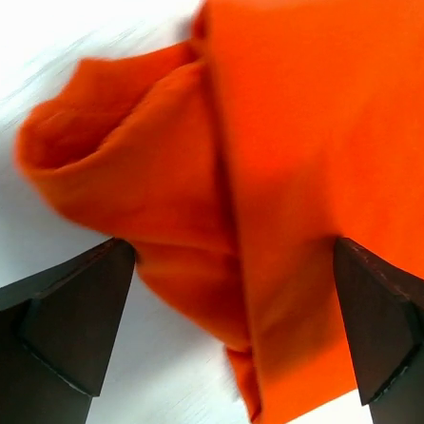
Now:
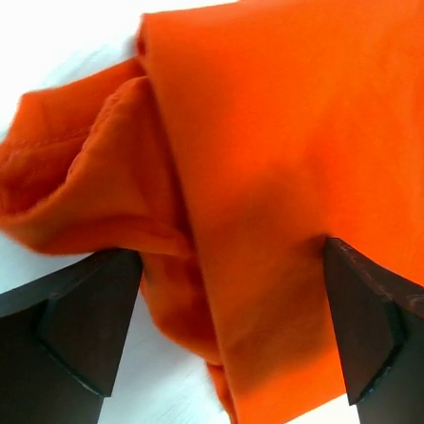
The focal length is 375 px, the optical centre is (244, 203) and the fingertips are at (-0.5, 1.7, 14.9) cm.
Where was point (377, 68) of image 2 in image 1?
[412, 66]
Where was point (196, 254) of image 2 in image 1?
[235, 235]
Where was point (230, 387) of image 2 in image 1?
[258, 372]
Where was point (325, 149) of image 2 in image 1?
[361, 144]
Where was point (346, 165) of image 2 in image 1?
[378, 161]
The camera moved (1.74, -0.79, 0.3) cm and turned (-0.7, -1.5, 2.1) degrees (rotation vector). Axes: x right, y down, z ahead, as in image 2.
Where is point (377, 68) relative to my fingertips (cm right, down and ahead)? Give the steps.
In image 1: (412, 66)
Lens distortion: small
With the camera's turn undone = (412, 66) rotated by (0.7, 1.5, -2.1) degrees = (419, 53)
Shift in x = 419 - 377 = 42 px
Pixels from centre = 419 - 244 = 175 px
Depth = (focal length × move right - pixels from centre × move ahead) / shift = (375 × 1.74 - 175 × 0.3) / 42 = (652.5 - 52.5) / 42 = 600 / 42 = 14.3 cm
Right of the camera = (x - centre x) × depth / focal length = (377 - 244) × 14.3 / 375 = 5.1 cm
Down from the camera = (y - centre y) × depth / focal length = (68 - 203) × 14.3 / 375 = -5.1 cm
From the fingertips = (right, down, depth) - fingertips = (5.1, -5.1, 14.3) - (-0.5, 1.7, 14.9) = (5.6, -6.8, -0.6) cm
Between the fingers? no
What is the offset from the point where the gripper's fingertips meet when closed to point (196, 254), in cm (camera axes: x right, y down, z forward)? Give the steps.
In image 1: (235, 235)
Lens distortion: small
With the camera's turn undone = (235, 235) rotated by (0.7, 1.5, -2.1) degrees = (246, 231)
Shift in x = 246 - 196 = 50 px
Pixels from centre = 246 - 244 = 2 px
Depth = (focal length × move right - pixels from centre × move ahead) / shift = (375 × 1.74 - 2 × 0.3) / 50 = (652.5 - 0.6) / 50 = 651.9 / 50 = 13.0 cm
Right of the camera = (x - centre x) × depth / focal length = (196 - 244) × 13.0 / 375 = -1.7 cm
Down from the camera = (y - centre y) × depth / focal length = (254 - 203) × 13.0 / 375 = 1.8 cm
From the fingertips = (right, down, depth) - fingertips = (-1.7, 1.8, 13.0) - (-0.5, 1.7, 14.9) = (-1.2, 0.1, -1.9) cm
Between the fingers? maybe
